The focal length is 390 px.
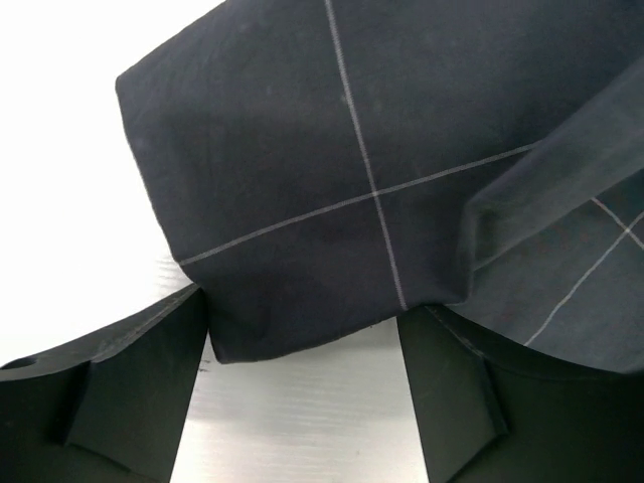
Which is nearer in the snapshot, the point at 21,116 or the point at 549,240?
the point at 21,116

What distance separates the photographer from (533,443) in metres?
0.060

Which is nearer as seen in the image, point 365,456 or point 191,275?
point 191,275

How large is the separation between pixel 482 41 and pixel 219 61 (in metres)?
0.085

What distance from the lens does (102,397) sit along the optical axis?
7.6cm

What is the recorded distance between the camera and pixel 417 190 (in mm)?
135

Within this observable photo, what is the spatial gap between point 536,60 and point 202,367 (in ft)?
0.543

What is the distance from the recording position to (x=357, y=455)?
178 millimetres

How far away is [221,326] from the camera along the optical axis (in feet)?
0.486

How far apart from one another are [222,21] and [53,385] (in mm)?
113

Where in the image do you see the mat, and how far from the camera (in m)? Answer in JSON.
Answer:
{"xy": [302, 201], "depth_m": 0.138}

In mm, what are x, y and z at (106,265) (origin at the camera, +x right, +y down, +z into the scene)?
(-80, 6, 147)

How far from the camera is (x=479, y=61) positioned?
126mm

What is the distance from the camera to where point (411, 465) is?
182mm

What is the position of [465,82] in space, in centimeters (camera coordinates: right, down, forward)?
(4.8, -5.4, 12.7)

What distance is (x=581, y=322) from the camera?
0.542 ft

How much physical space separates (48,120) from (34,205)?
3.1 cm

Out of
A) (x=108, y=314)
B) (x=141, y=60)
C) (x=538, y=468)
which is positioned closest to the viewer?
(x=538, y=468)
